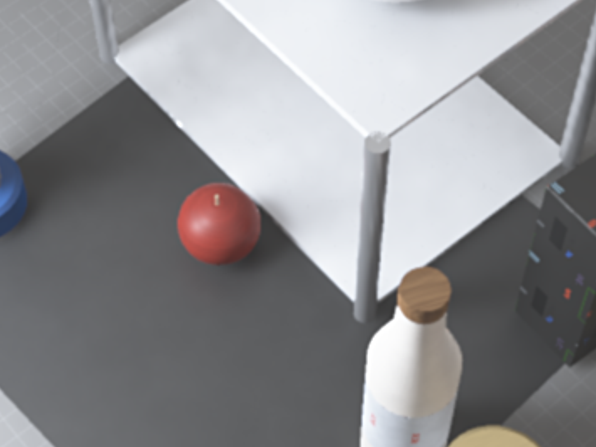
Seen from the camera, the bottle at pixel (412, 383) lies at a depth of 92.7 centimeters.
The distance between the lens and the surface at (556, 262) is 102.8 centimeters.
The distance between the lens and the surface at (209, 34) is 126.3 centimeters.
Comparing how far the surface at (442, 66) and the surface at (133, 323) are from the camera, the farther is the surface at (133, 323).
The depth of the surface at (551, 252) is 102.6 centimeters.
